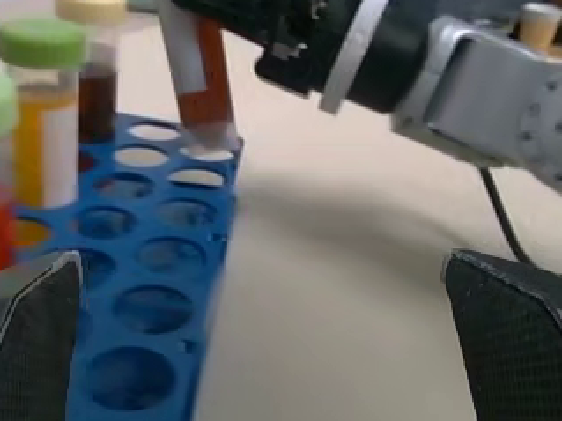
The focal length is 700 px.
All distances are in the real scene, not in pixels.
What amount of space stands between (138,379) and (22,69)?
5.05 inches

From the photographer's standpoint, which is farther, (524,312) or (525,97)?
(525,97)

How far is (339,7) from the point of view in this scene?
30.8 centimetres

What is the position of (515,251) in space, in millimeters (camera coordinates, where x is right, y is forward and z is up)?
(120, 378, -21)

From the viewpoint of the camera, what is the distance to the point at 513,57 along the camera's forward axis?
1.022 ft

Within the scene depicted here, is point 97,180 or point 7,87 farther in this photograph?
point 97,180

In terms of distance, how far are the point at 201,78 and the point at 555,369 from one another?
27.4 centimetres

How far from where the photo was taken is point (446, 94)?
319 millimetres

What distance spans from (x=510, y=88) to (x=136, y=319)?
18.8cm

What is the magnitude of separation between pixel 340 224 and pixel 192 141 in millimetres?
96

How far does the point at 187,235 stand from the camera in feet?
0.93

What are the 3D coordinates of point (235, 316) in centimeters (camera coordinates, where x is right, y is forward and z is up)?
(-2.1, 30.8, -4.7)

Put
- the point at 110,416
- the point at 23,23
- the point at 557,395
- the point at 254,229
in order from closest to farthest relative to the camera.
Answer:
1. the point at 557,395
2. the point at 110,416
3. the point at 23,23
4. the point at 254,229

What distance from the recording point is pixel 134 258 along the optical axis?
0.26m

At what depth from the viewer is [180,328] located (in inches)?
9.06

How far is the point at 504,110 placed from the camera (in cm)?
31.4

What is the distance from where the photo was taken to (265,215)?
1.275 ft

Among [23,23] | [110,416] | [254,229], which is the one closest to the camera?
[110,416]

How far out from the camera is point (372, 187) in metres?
0.43

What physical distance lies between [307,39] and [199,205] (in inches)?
3.44

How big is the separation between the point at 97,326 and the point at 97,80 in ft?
0.52

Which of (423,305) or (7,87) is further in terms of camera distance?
(423,305)

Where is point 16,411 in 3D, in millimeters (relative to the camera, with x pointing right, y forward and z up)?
(-28, 70, -21)
